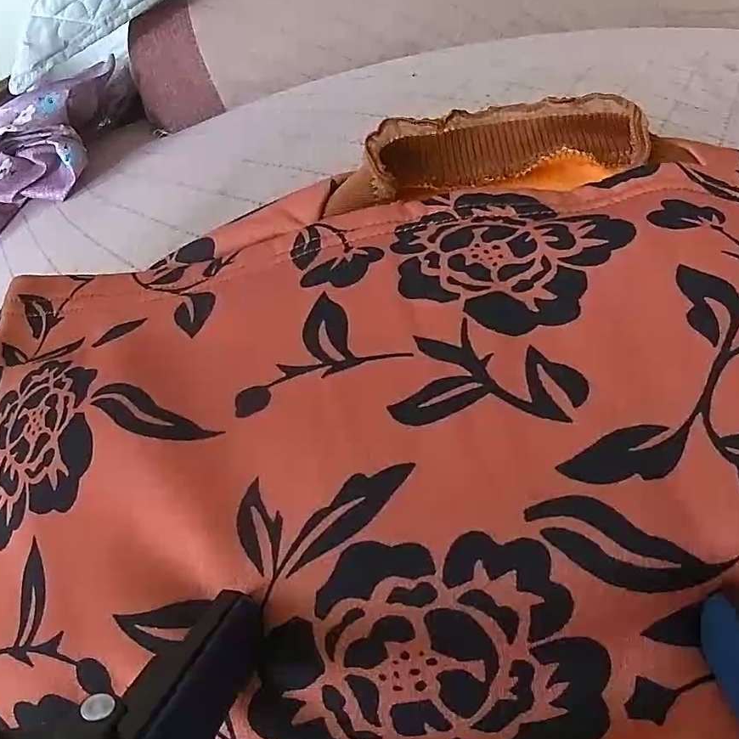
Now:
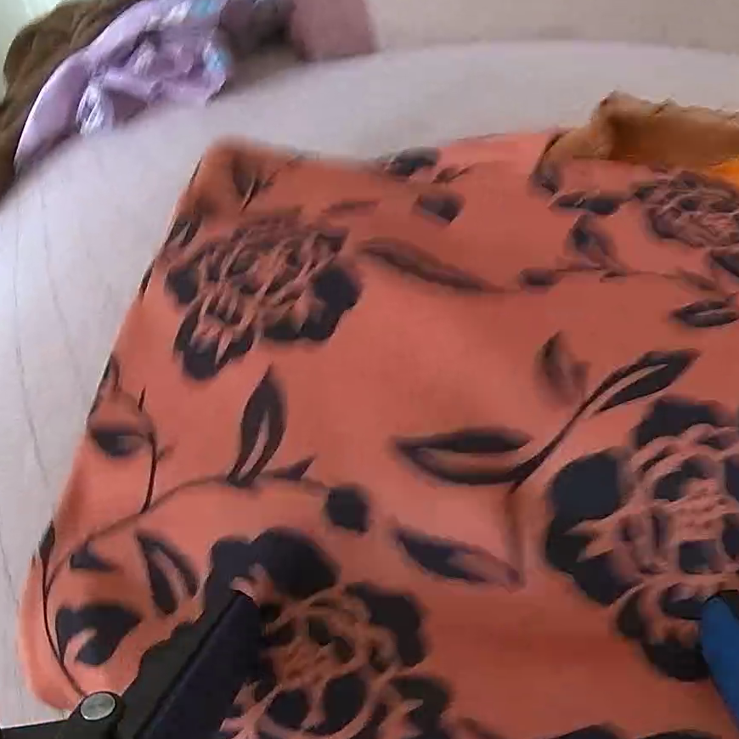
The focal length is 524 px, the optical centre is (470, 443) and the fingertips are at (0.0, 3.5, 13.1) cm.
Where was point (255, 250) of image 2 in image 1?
[28, 408]
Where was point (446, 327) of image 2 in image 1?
[154, 487]
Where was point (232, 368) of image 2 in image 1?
[13, 539]
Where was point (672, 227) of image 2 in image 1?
[423, 281]
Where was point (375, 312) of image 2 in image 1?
[101, 475]
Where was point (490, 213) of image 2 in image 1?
[234, 315]
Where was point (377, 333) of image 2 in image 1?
[104, 499]
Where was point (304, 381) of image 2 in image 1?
[55, 554]
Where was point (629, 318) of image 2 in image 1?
[343, 431]
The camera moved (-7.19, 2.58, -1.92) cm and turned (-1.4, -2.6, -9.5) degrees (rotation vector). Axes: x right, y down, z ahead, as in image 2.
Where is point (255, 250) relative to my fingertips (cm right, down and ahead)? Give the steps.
Same point in image 1: (28, 408)
Lens distortion: too large to triangulate
Depth by eye ~ 16.6 cm
Right of the camera ~ -7.7 cm
Down from the camera ~ -6.9 cm
From the fingertips = (right, down, depth) - fingertips = (-7.7, -6.9, 16.6) - (0.0, 3.5, 13.1) = (-7.7, -10.4, 3.5) cm
Between the fingers? no
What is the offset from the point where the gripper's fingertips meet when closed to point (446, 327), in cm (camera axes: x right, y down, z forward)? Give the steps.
Same point in image 1: (154, 487)
Lens distortion: too large to triangulate
Depth by eye ~ 14.0 cm
Right of the camera = (x - centre x) * depth / focal length = (446 - 470) * 14.0 / 524 = -0.6 cm
Down from the camera = (y - centre y) * depth / focal length = (327 - 443) * 14.0 / 524 = -3.1 cm
From the fingertips = (right, down, depth) - fingertips = (-0.6, -3.1, 14.0) - (0.0, 3.5, 13.1) = (-0.6, -6.6, 0.9) cm
Between the fingers? no
